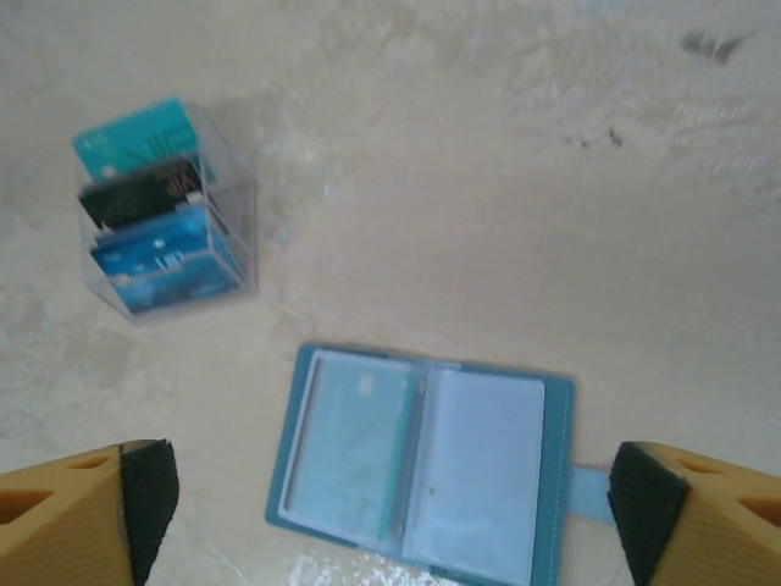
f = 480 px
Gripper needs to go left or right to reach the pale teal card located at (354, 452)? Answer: Left
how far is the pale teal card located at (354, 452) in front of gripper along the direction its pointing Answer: 126 mm
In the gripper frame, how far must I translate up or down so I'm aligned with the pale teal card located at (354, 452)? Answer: 125 mm down
